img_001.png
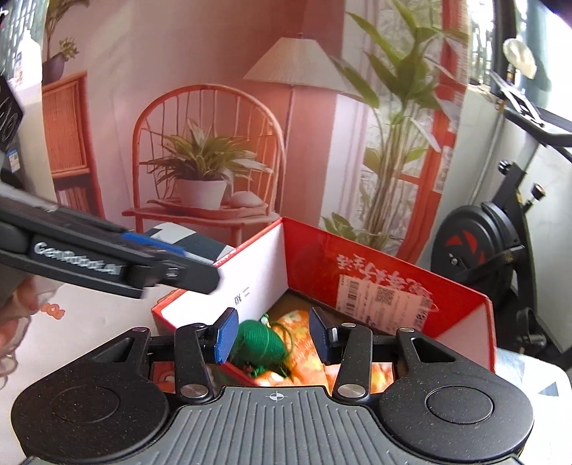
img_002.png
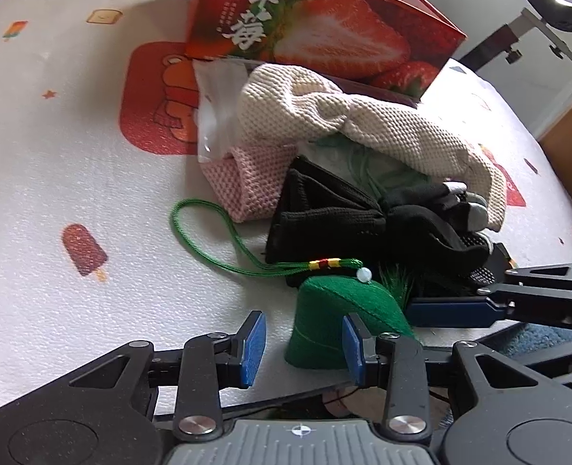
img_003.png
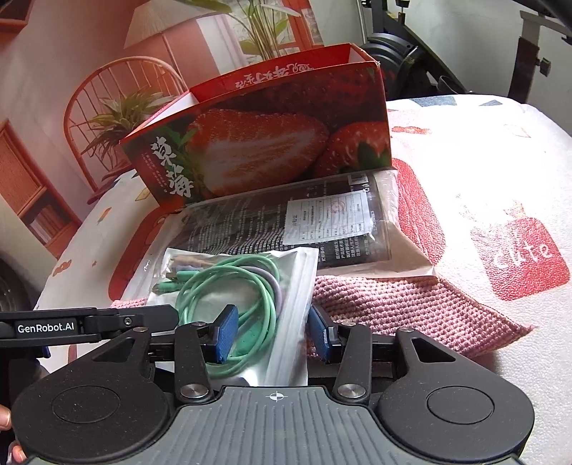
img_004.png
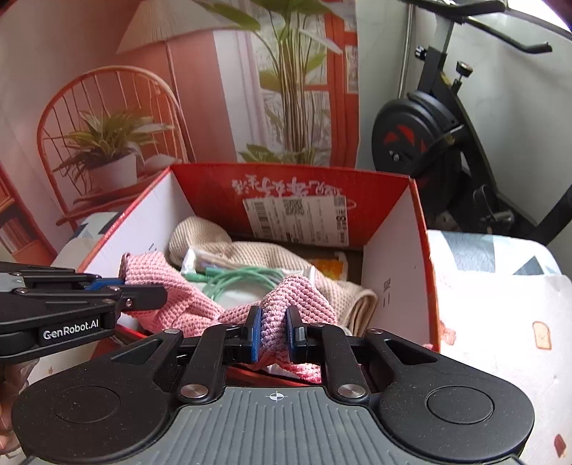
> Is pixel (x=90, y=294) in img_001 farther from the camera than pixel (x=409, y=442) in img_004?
yep
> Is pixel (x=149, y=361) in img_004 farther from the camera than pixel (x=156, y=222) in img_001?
nope
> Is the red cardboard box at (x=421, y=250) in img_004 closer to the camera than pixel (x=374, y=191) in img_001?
yep
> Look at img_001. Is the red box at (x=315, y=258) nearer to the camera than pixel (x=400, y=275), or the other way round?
pixel (x=400, y=275)
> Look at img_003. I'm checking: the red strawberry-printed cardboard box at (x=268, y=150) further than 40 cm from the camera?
nope
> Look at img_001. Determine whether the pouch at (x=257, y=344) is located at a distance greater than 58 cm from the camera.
nope
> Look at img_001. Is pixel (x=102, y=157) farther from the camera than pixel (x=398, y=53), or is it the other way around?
pixel (x=102, y=157)
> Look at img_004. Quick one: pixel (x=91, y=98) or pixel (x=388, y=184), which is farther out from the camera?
pixel (x=91, y=98)
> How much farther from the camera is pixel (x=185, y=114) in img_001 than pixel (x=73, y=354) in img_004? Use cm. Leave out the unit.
29.3
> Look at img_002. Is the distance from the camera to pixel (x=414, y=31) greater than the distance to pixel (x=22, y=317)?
yep
